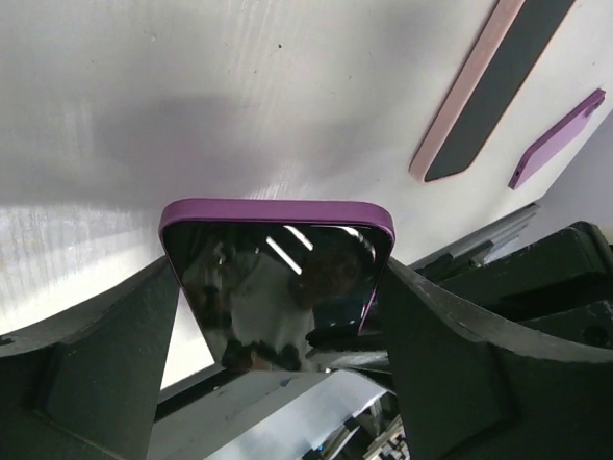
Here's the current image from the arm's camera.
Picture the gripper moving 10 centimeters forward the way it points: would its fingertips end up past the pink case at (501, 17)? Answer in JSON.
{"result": false}
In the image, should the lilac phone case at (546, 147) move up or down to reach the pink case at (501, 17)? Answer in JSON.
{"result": "up"}
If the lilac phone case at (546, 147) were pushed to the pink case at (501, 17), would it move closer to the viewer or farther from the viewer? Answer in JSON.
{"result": "closer"}
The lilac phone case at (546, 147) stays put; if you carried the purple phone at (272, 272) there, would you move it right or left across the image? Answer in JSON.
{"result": "right"}
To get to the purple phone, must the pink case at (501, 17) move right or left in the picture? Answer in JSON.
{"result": "left"}
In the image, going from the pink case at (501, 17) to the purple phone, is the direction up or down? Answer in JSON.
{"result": "down"}
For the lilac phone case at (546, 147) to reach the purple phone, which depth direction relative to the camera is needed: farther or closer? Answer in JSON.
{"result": "closer"}
